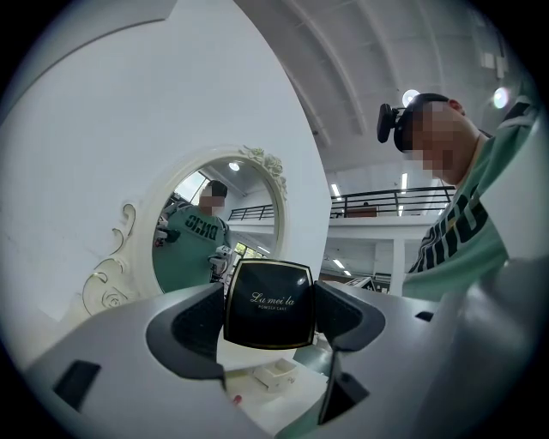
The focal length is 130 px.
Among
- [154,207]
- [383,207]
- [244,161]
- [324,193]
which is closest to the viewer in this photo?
[154,207]

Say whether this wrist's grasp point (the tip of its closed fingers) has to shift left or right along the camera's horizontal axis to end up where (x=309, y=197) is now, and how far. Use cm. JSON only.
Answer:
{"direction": "right", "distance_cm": 23.3}

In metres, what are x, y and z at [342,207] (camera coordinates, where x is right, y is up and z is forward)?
(1.924, 0.355, 3.360)

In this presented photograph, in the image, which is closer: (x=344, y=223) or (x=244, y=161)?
(x=244, y=161)

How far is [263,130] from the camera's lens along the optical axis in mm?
512

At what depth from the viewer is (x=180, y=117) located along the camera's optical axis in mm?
272

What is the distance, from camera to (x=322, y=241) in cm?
105.9

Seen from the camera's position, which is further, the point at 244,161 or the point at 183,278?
the point at 244,161

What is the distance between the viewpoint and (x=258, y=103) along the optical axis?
0.50 m

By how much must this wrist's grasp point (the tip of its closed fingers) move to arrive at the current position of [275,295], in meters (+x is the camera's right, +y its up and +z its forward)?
(-0.006, -0.008, -0.013)

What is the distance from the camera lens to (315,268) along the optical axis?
3.102 feet

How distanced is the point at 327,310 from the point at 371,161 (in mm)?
5454

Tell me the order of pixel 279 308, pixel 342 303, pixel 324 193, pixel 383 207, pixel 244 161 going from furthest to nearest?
pixel 383 207
pixel 324 193
pixel 244 161
pixel 279 308
pixel 342 303

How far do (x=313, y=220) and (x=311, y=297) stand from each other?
849mm

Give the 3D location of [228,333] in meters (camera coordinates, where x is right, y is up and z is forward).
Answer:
(-0.037, -0.093, 0.082)

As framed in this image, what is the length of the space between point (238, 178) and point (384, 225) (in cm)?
312.3

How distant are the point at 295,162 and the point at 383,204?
345.8cm

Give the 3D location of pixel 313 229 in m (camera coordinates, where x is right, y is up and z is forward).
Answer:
(0.285, -0.069, 0.903)

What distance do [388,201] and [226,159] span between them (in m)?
3.97

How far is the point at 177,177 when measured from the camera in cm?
27.2

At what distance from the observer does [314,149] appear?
1.02 metres

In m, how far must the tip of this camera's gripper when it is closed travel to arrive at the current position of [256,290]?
0.03

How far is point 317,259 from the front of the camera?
98.3 cm

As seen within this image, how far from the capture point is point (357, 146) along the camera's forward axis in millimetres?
3687

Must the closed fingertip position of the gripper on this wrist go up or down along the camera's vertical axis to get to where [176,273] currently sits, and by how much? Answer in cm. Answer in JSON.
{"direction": "down", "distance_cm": 9.7}

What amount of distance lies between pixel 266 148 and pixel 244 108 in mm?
201

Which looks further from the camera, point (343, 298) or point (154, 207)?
point (154, 207)
